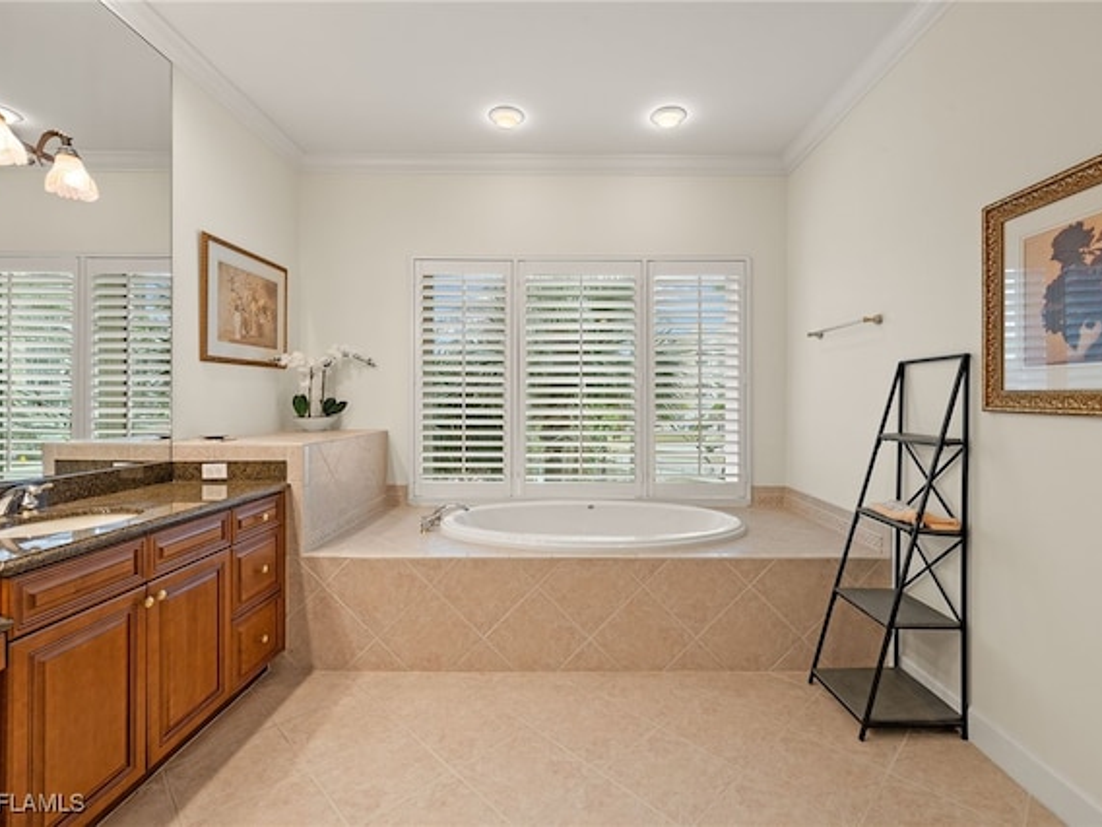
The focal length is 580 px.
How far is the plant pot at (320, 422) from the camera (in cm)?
350.4
